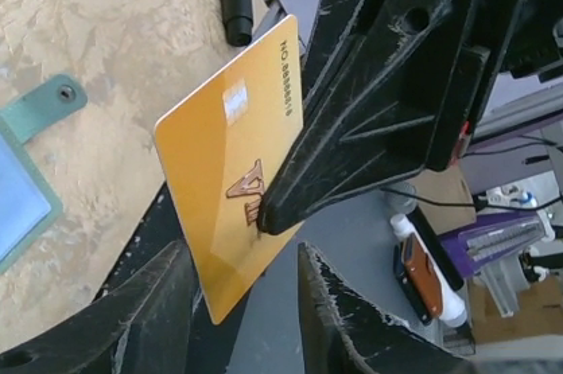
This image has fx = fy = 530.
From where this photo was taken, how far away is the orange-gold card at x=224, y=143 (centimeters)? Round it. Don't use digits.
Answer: thirteen centimetres
